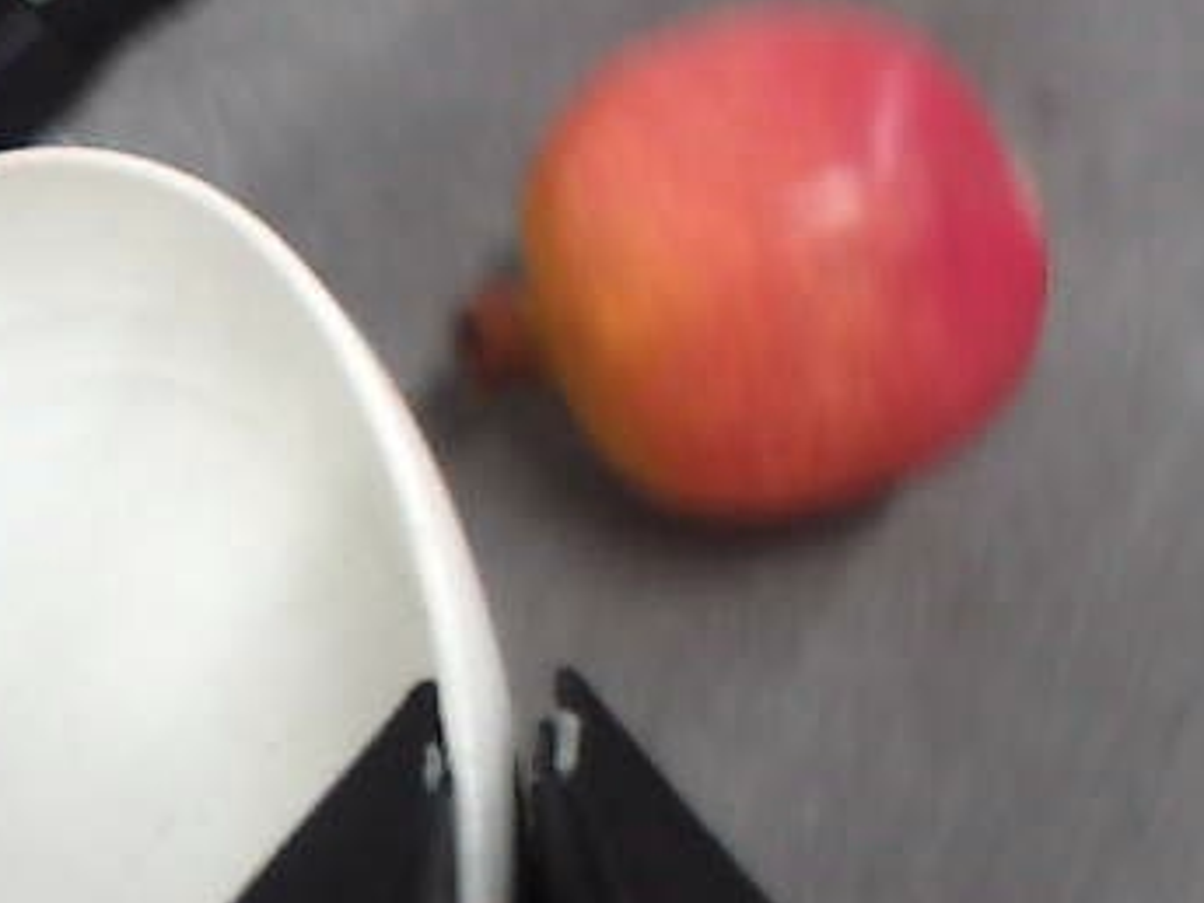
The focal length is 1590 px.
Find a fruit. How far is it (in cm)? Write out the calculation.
Location: (778, 299)
Opposite edges: (623, 474), (934, 51)
Size in the image = √((934 - 623)² + (474 - 51)²) = 525 px
Physical size ≈ 7.7 cm
Depth = focal length · physical size / size in the image = 1590 · 7.7 / 525 = 23.3 cm
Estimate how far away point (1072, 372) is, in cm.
27.2
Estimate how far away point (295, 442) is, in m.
0.18
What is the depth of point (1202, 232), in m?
0.28
